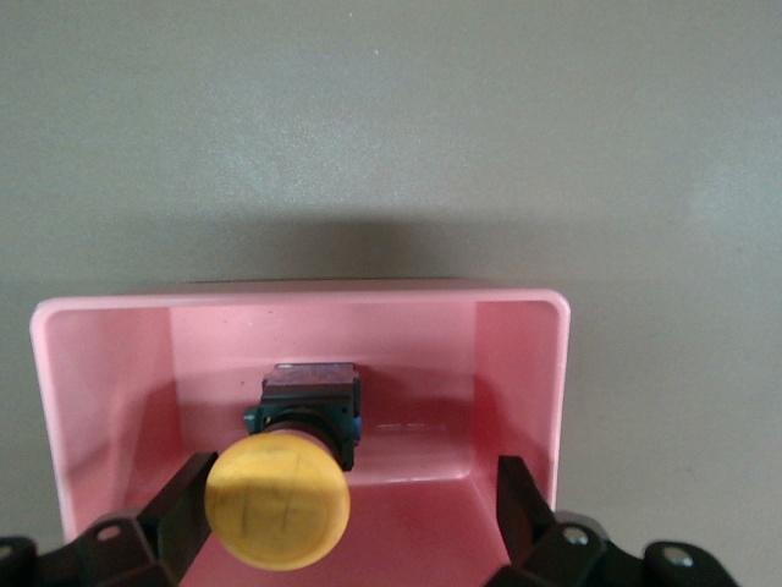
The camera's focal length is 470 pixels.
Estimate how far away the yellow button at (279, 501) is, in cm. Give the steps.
True size ≈ 3.7 cm
Endpoints: (205, 501), (348, 501)
Size in the image = 348 - 205 = 143 px
Depth = focal length * true size / size in the image = 470 * 3.7 / 143 = 12.2 cm
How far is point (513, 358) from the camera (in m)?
0.169
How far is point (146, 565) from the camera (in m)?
0.092
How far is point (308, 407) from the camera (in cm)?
15.5
